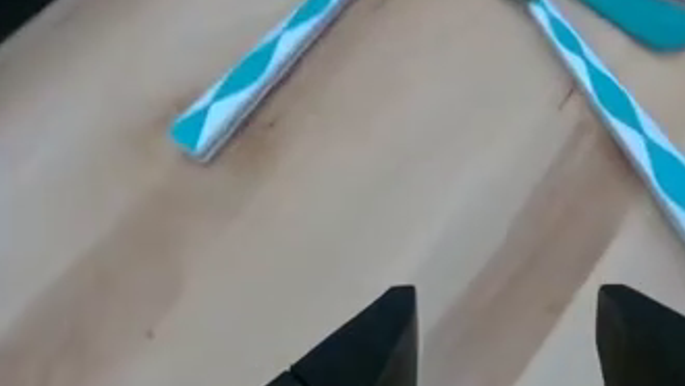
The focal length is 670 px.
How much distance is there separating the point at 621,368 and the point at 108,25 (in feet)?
0.769

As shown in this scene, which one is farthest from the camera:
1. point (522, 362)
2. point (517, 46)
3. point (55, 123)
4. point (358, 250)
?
point (55, 123)

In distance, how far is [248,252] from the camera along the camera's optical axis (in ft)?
0.694

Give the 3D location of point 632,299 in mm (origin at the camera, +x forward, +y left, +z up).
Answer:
(94, -42, -16)

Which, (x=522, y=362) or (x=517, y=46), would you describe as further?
(x=517, y=46)

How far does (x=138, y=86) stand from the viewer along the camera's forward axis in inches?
9.88

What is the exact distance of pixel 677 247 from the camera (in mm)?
184

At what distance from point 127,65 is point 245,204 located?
3.04 inches

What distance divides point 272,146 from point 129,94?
0.193 feet

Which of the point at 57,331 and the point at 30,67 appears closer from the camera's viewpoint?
the point at 57,331

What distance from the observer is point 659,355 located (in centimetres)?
7.6

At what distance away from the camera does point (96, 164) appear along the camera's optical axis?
23.8cm

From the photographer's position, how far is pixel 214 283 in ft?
0.685

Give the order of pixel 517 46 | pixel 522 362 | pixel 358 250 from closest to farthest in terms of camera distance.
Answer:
pixel 522 362 → pixel 358 250 → pixel 517 46

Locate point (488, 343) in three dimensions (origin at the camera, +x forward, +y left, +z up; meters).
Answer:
(0.183, -0.041, -0.042)

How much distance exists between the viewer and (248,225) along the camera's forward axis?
0.216 m

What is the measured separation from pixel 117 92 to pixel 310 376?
20.0 cm

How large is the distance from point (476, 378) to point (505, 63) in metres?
0.108

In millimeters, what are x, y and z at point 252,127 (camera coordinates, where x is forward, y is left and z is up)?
(233, 29, 22)

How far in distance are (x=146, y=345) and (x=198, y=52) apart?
0.106 metres

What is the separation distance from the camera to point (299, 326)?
0.197 meters

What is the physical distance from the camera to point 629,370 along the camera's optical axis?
0.282 ft

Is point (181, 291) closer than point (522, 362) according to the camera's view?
No
